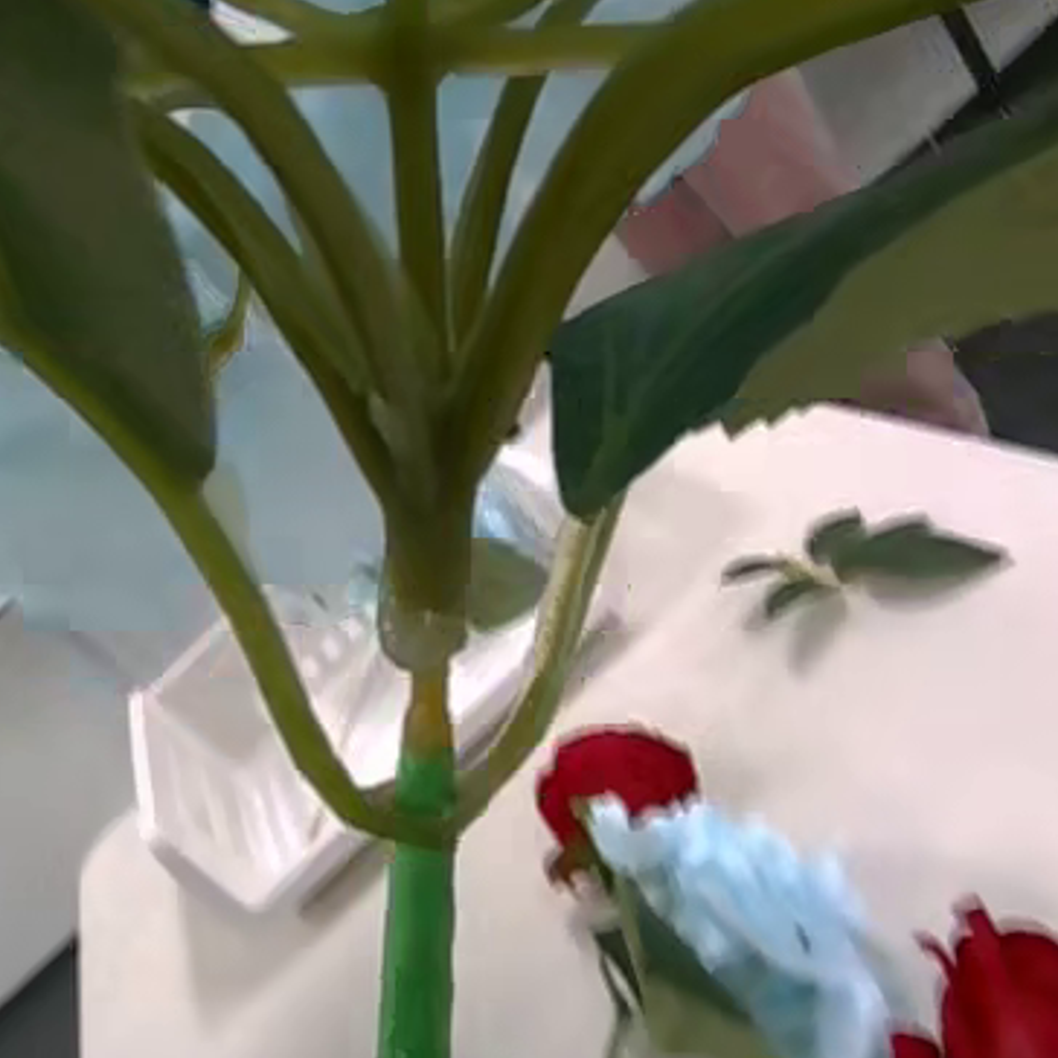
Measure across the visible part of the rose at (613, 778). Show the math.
Actual span ≈ 7.5 cm
Opposite edges: (546, 824), (666, 742)
Span in the image = √((666 − 546)² + (824 − 742)²) = 145 px
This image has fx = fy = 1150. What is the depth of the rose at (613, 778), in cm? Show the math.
Distance = focal length × actual span / span in the image = 1150 × 7.5 / 145 = 59.5 cm
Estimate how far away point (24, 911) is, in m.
2.702
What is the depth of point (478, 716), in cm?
76.0
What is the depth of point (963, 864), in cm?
48.1
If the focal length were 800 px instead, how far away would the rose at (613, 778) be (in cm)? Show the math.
Distance = focal length × actual span / span in the image = 800 × 7.5 / 145 = 41.4 cm
